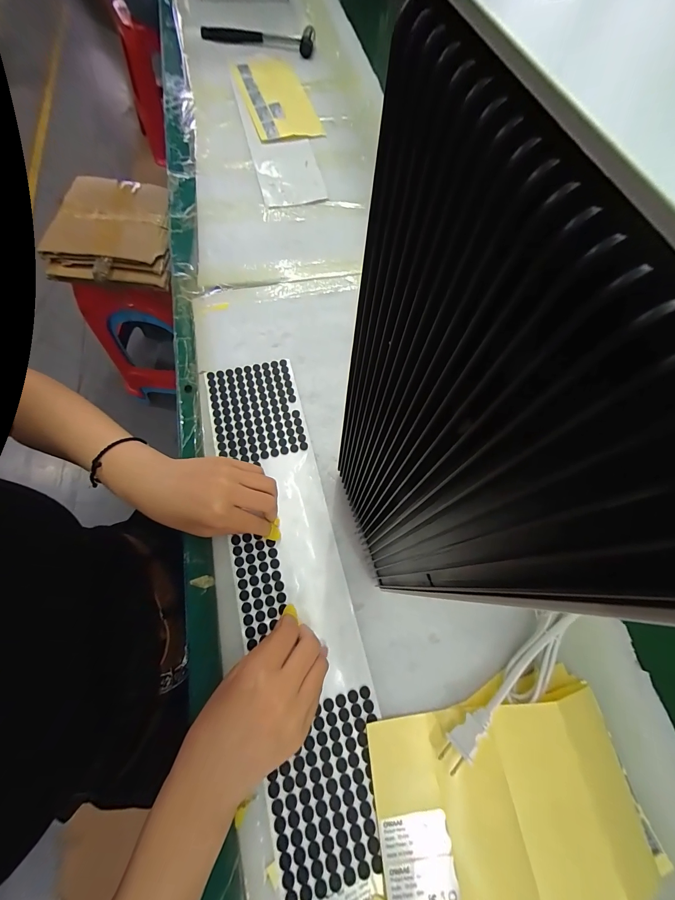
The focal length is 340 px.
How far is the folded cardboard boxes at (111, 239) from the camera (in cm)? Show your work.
Edge pixels: (37, 247), (168, 247)
Physical size: about 31.6 cm
Apparent size = 168 - 37 = 131 px
Depth = focal length * physical size / apparent size = 340 * 31.6 / 131 = 82.0 cm
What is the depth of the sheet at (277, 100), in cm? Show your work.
Edge pixels: (260, 58), (295, 139)
Physical size: about 17.3 cm
Apparent size = sqrt((295 - 260)^2 + (139 - 58)^2) = 88 px
Depth = focal length * physical size / apparent size = 340 * 17.3 / 88 = 66.8 cm
